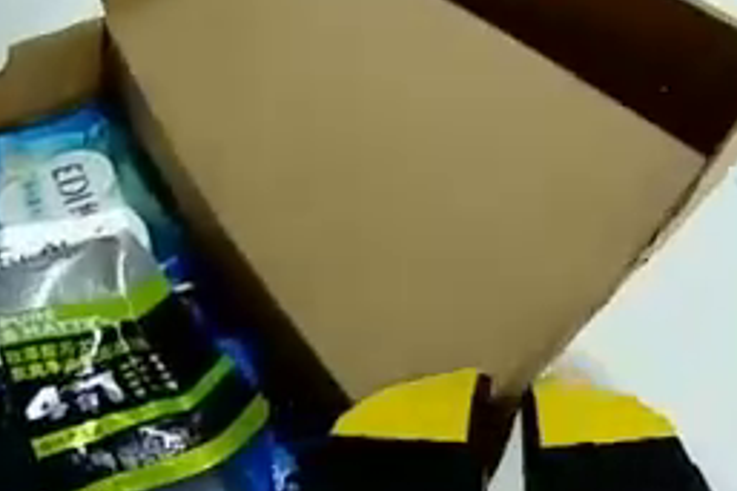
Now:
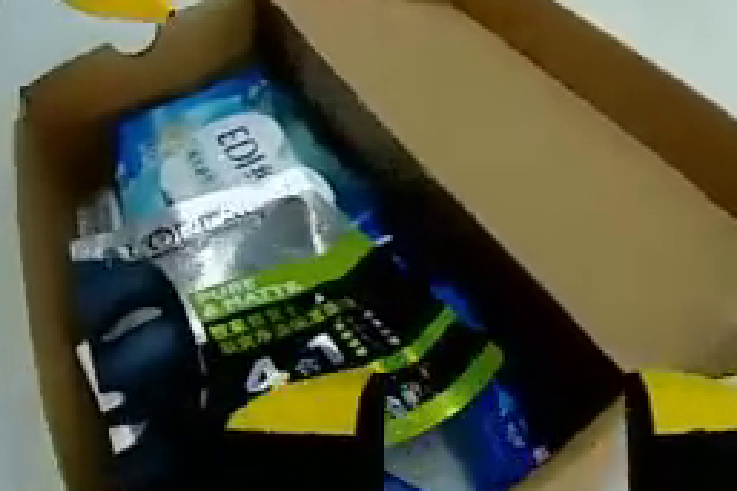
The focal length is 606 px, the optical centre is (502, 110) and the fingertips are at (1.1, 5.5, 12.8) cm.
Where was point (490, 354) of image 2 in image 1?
[258, 407]
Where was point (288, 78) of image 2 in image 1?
[123, 118]
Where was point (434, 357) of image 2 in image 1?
[206, 406]
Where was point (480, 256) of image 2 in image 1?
[259, 312]
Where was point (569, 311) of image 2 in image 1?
[329, 371]
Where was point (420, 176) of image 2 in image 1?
[214, 226]
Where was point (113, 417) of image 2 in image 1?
out of view
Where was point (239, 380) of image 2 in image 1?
[21, 405]
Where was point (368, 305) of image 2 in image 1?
[156, 348]
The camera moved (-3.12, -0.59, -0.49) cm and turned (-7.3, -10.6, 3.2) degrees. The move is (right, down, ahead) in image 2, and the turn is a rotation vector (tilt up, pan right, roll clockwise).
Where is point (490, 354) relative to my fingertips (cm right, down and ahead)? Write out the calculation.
In image 1: (258, 407)
Lens distortion: too large to triangulate
Depth by eye ≈ 16.9 cm
Right of the camera ≈ -0.3 cm
Down from the camera ≈ 7.2 cm
Offset = (right, down, depth) - fingertips = (-0.3, 7.2, 16.9) - (1.1, 5.5, 12.8) = (-1.4, 1.7, 4.1) cm
Is that point where the fingertips would close? no
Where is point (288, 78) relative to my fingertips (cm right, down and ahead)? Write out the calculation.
In image 1: (123, 118)
Lens distortion: too large to triangulate
Depth by eye ≈ 32.0 cm
Right of the camera ≈ -11.8 cm
Down from the camera ≈ -1.7 cm
Offset = (right, down, depth) - fingertips = (-11.8, -1.7, 32.0) - (1.1, 5.5, 12.8) = (-12.9, -7.2, 19.2) cm
Is that point where the fingertips would close? no
